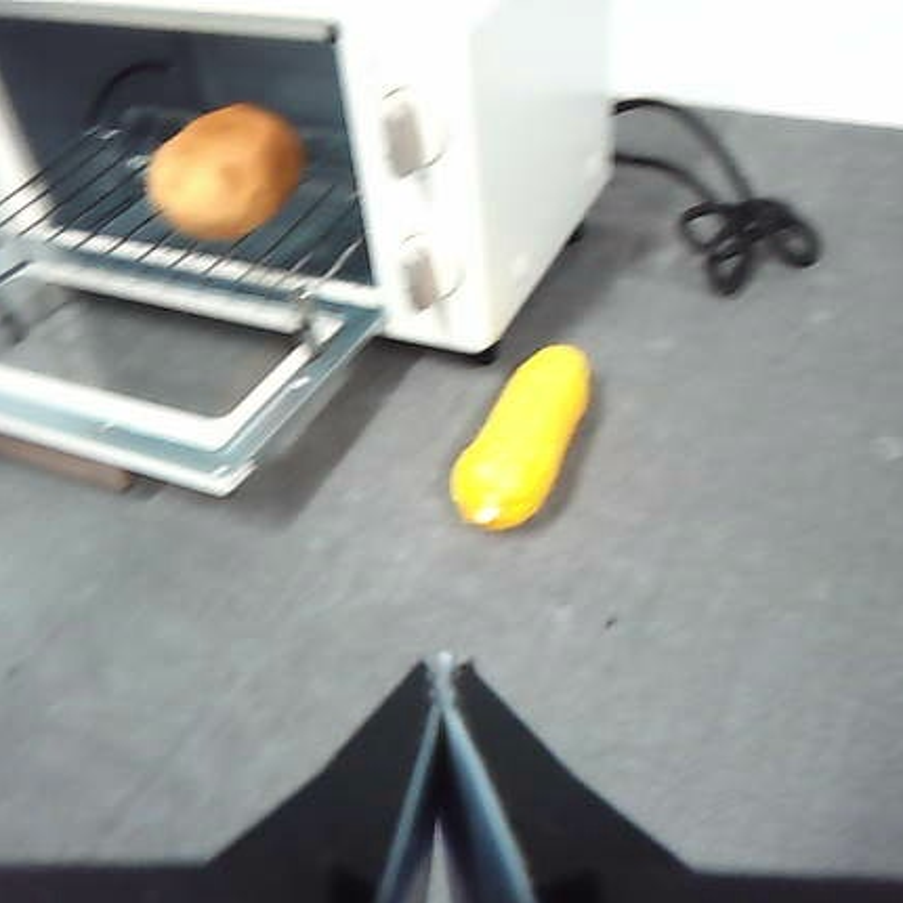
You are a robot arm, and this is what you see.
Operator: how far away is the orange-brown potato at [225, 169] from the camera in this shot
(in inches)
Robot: 19.6 inches
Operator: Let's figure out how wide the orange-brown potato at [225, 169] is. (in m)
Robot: 0.086 meters
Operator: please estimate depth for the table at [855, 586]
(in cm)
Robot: 42.6 centimeters
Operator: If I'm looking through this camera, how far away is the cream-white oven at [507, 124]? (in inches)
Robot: 18.6 inches
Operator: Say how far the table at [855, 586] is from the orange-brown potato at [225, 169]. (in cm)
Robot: 37.4 centimeters
